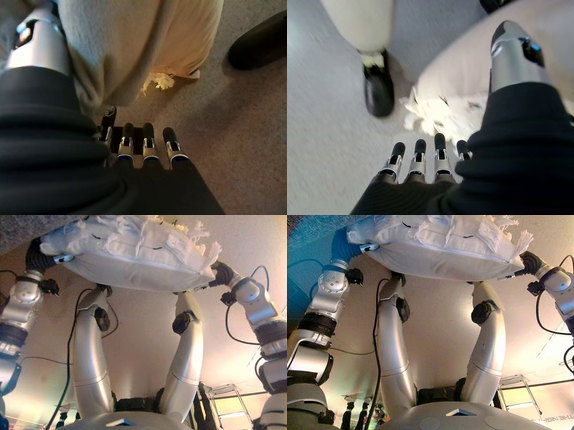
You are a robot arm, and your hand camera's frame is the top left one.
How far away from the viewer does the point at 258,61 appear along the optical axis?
0.24 m

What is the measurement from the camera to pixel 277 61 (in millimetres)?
245

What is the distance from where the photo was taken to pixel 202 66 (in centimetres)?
29.9

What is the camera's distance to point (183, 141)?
0.32 metres
